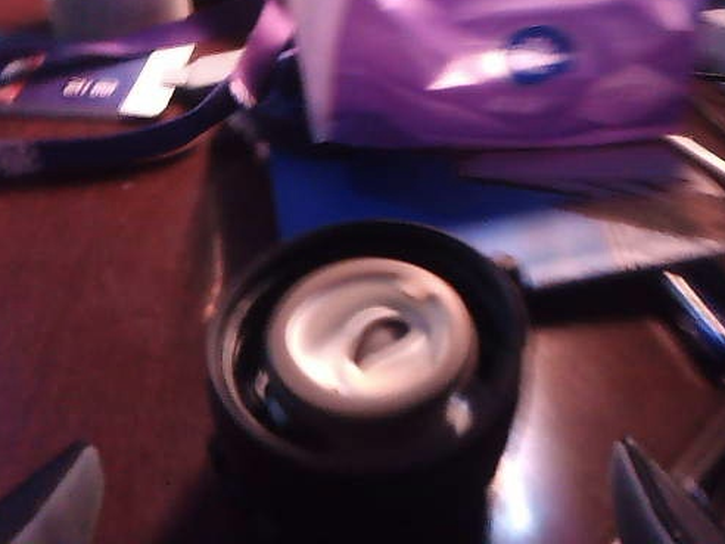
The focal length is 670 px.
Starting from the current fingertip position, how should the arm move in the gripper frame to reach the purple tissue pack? right 2.4 cm, up 1.6 cm and forward 15.5 cm
